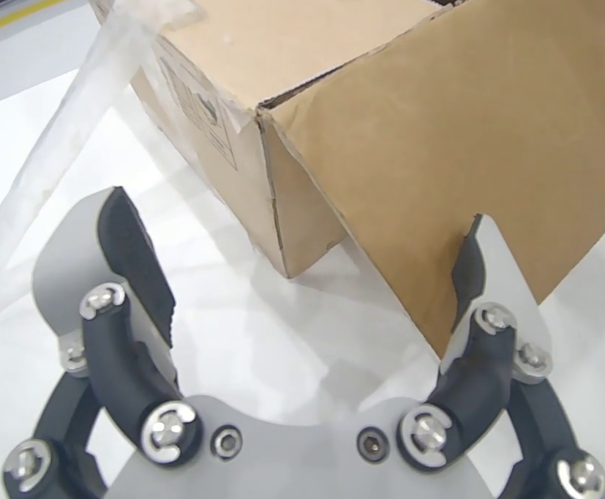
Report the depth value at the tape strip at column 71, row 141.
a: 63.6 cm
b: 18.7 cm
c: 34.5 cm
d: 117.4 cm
b

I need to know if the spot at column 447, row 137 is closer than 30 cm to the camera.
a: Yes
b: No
a

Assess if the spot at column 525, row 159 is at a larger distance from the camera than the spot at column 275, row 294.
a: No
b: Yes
a

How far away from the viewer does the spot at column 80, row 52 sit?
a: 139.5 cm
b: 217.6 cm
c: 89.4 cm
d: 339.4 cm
a

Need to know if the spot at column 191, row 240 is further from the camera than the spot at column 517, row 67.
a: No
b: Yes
b

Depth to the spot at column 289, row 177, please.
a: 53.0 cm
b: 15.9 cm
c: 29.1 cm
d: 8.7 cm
b

